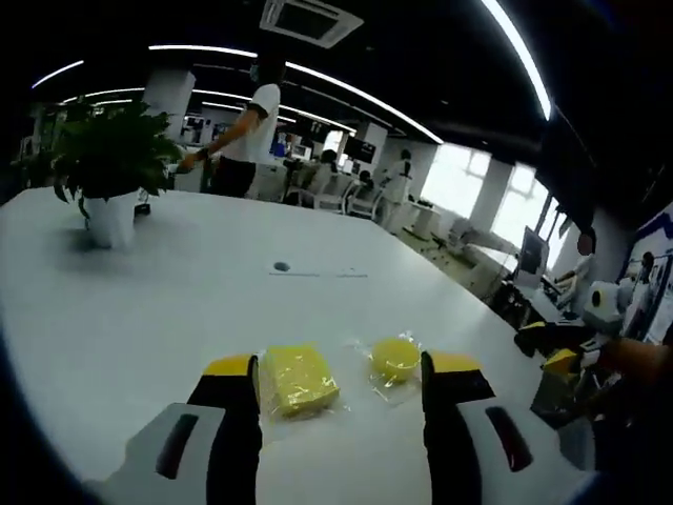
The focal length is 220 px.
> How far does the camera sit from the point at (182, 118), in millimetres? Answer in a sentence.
The depth of the point at (182, 118) is 3421 millimetres.
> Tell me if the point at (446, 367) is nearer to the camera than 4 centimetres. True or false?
False.
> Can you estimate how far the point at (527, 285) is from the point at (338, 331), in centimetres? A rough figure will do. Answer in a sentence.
Measured point to point, the point at (338, 331) and the point at (527, 285) are 91 centimetres apart.
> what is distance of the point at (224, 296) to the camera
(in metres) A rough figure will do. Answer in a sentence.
The z-distance from the camera to the point at (224, 296) is 0.37 metres.
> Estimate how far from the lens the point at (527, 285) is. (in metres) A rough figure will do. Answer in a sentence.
From the lens, the point at (527, 285) is about 0.73 metres away.
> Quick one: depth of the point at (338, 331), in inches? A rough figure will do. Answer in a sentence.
From where the picture was taken, the point at (338, 331) is about 15 inches away.
